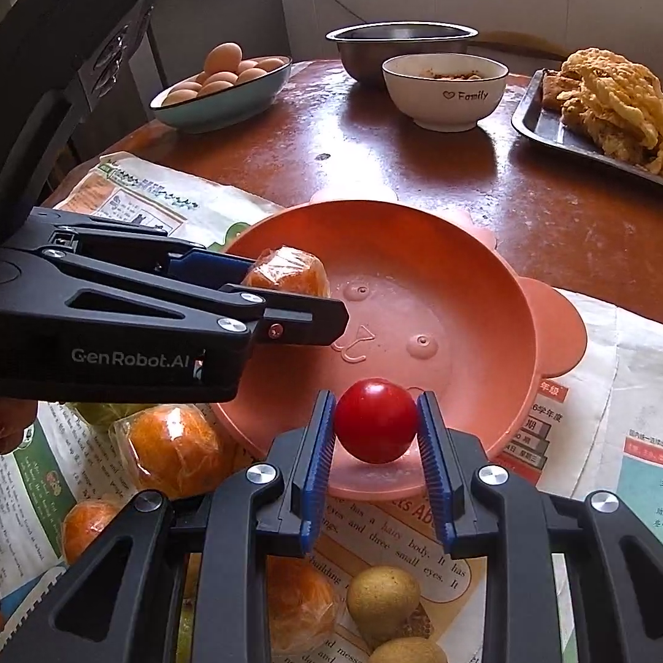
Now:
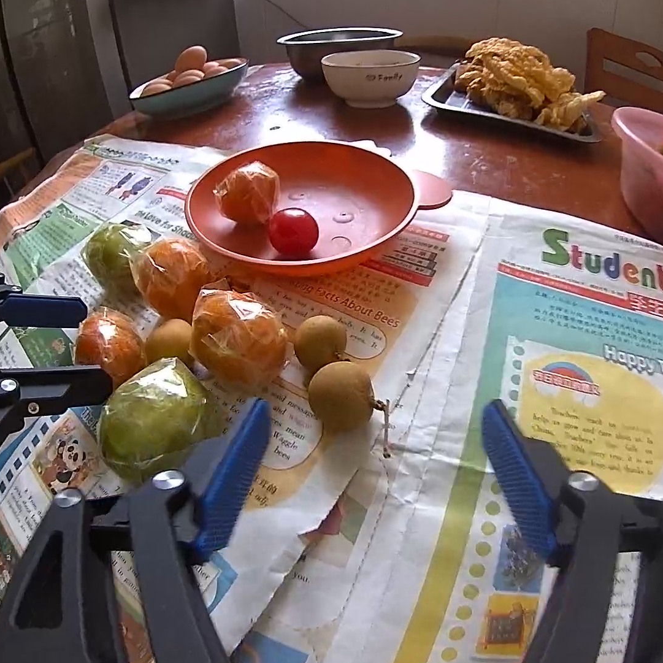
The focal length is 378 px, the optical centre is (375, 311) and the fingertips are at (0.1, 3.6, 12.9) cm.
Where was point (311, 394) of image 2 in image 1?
out of view
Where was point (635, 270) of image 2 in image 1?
out of view
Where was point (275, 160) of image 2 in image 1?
[325, 229]
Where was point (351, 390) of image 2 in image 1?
out of view
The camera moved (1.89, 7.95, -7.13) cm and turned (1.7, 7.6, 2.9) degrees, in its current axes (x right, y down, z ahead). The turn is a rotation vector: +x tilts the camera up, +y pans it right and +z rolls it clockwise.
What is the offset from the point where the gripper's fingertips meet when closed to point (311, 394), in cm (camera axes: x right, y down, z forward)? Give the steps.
Match in image 1: out of view, so can't triangulate
Depth ≈ 14.1 cm
Right of the camera ≈ -2.5 cm
Down from the camera ≈ 3.2 cm
Offset = (right, down, depth) − fingertips = (-2.5, 3.2, 14.1) − (0.1, 3.6, 12.9) = (-2.6, -0.4, 1.2) cm
Would closing now pinch that exact spot? maybe
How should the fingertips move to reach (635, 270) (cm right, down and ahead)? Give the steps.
Match in image 1: out of view, so can't triangulate
Depth ≈ 19.9 cm
Right of the camera ≈ 16.7 cm
Down from the camera ≈ -2.6 cm
Offset = (right, down, depth) − fingertips = (16.7, -2.6, 19.9) − (0.1, 3.6, 12.9) = (16.6, -6.2, 7.0) cm
Would closing now pinch that exact spot? no
